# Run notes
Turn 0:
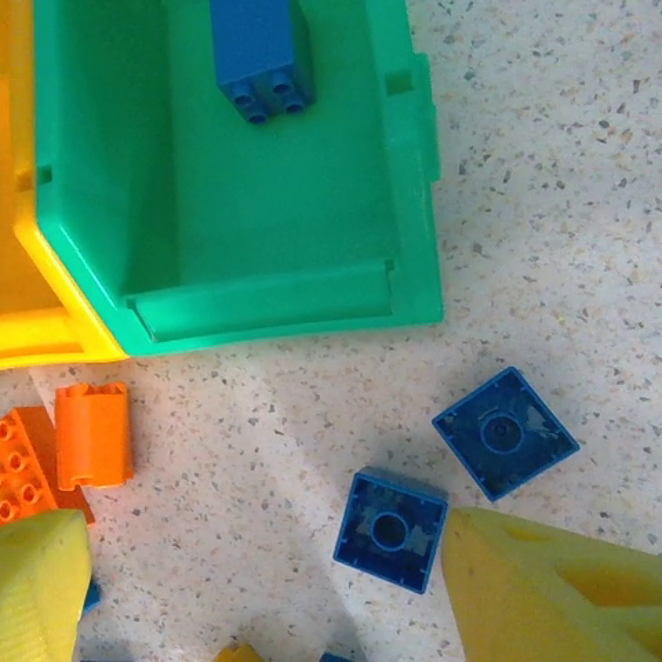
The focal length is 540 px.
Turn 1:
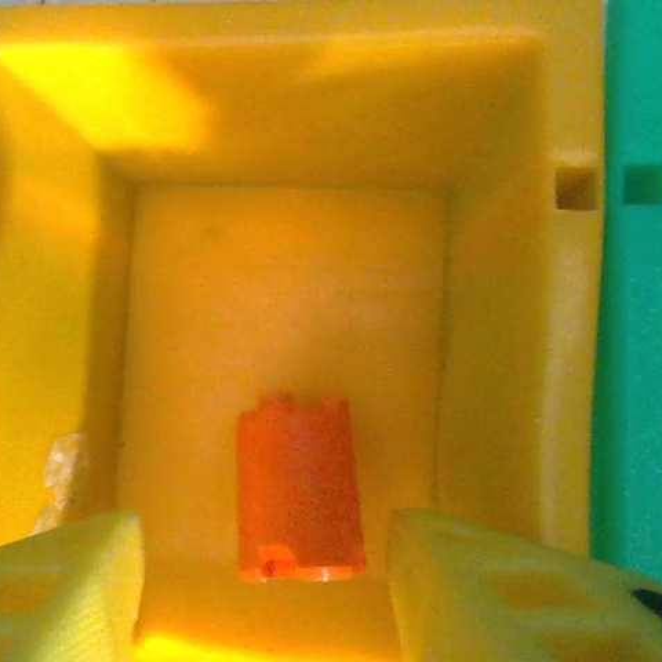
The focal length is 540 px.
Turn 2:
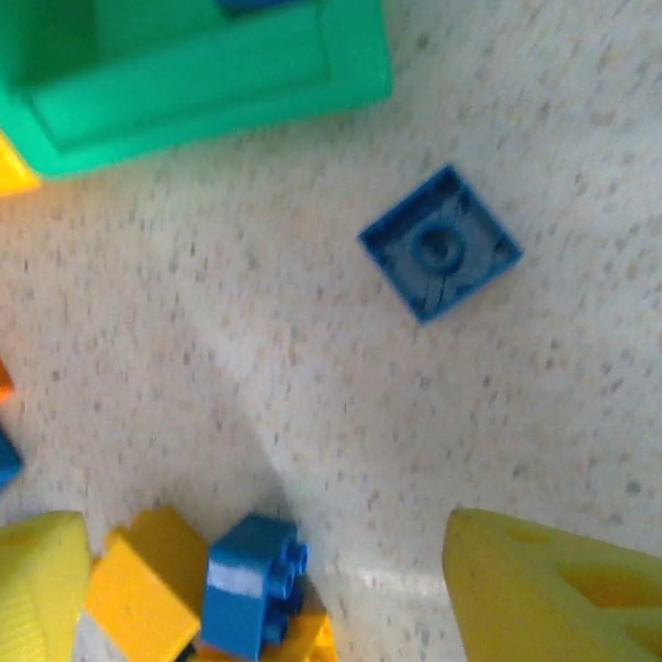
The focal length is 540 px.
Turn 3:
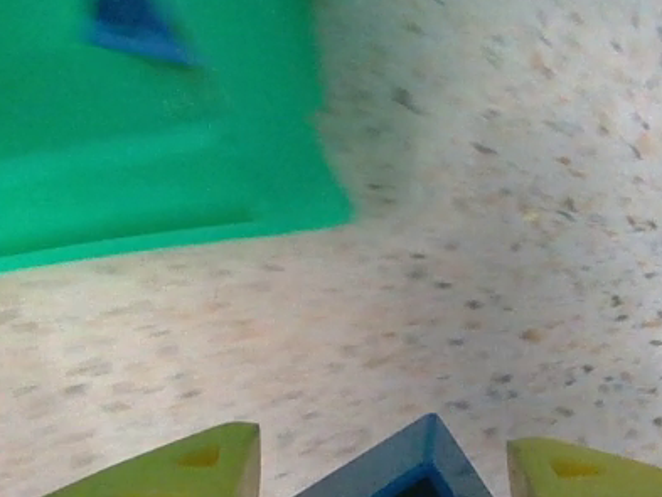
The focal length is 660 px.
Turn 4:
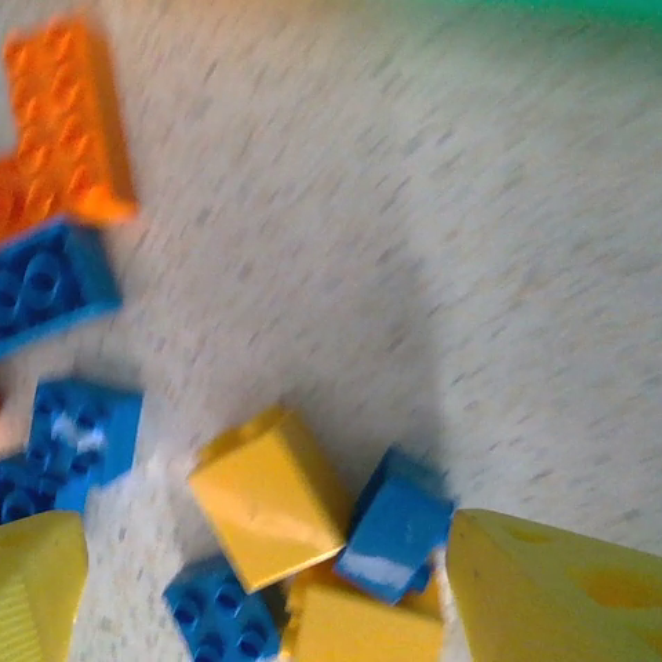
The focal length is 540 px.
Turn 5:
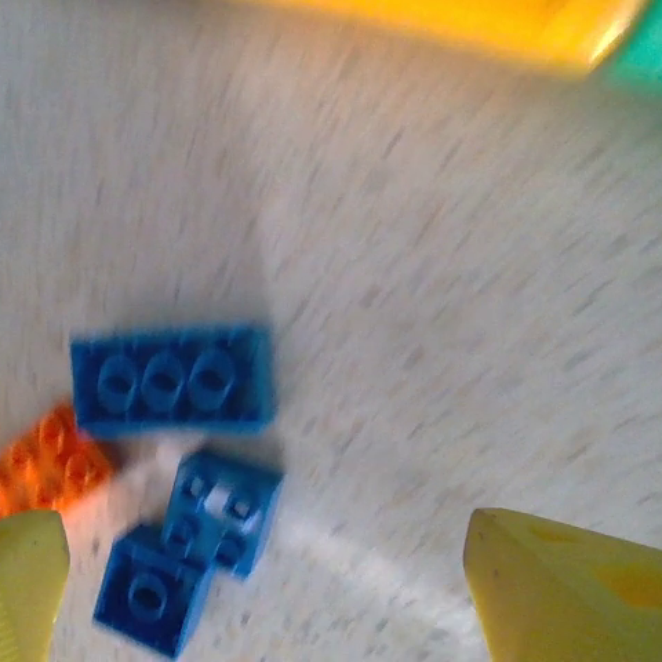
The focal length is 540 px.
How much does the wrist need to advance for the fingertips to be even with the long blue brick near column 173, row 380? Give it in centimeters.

The along-axis distance from the fingertips to the long blue brick near column 173, row 380 works out to 7.9 cm.

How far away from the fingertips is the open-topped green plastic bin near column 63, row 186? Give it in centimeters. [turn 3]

From the end effector fingertips to the open-topped green plastic bin near column 63, row 186 it is 7.4 cm.

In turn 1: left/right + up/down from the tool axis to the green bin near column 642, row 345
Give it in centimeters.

In the plane perpendicular to the gripper's axis, the tool must move to align with the green bin near column 642, row 345 by 5.9 cm right and 3.4 cm up.

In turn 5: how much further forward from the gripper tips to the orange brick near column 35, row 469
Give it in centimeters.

The orange brick near column 35, row 469 lies ahead of the gripper tips, along the gripper axis, by 7.7 cm.

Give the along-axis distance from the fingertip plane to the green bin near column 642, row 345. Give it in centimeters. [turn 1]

Only counting the approach direction, the green bin near column 642, row 345 is forward of the fingertip plane by 0.6 cm.

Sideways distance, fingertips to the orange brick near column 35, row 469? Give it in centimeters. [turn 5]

The lateral move that lines the hand up with the orange brick near column 35, row 469 is 7.8 cm left.

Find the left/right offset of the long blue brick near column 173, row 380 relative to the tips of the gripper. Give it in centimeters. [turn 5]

The lateral move that lines the hand up with the long blue brick near column 173, row 380 is 2.8 cm left.

